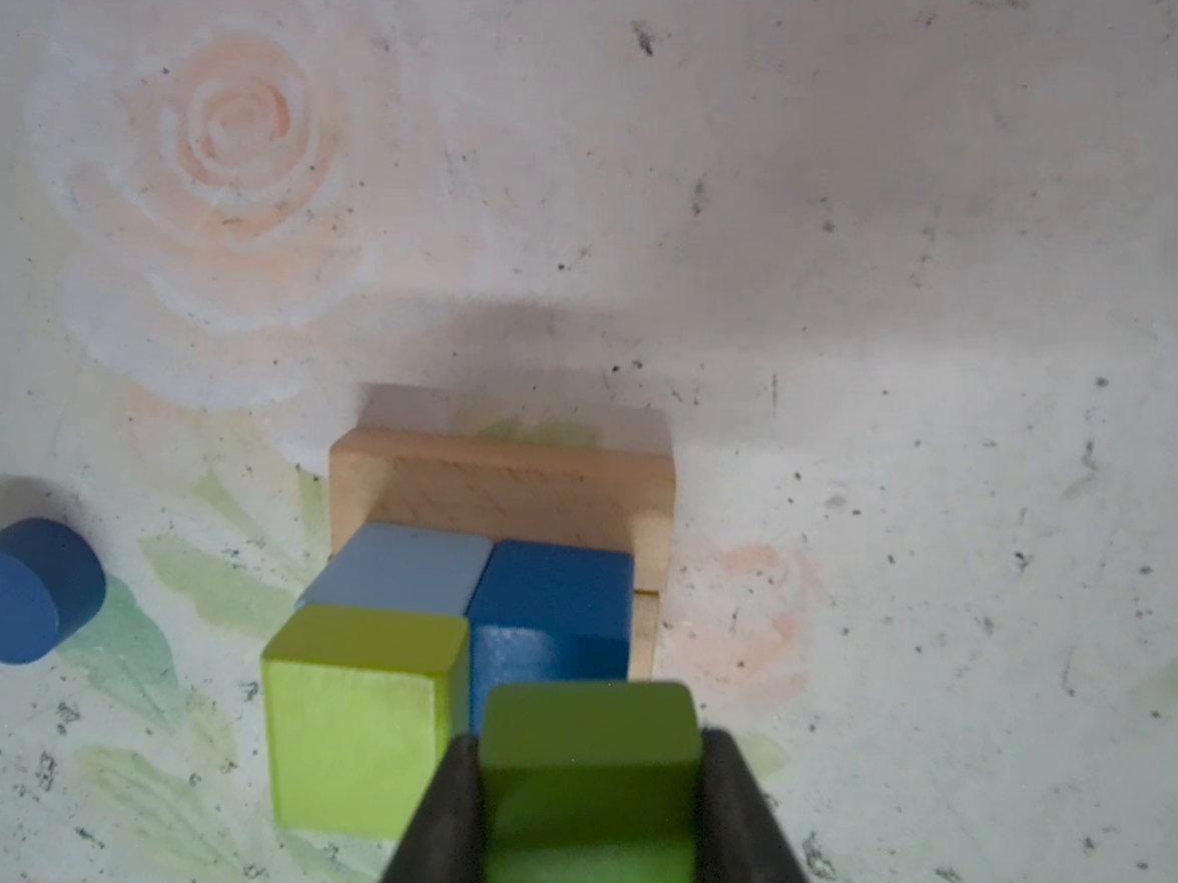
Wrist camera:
nearer the camera, the light blue cube seen at (412, 570) or the green cube seen at (365, 674) ... The green cube.
breadth of the green cube seen at (365, 674) ... 1.2 inches.
depth to the dark blue cube seen at (552, 599) ... 5.0 inches.
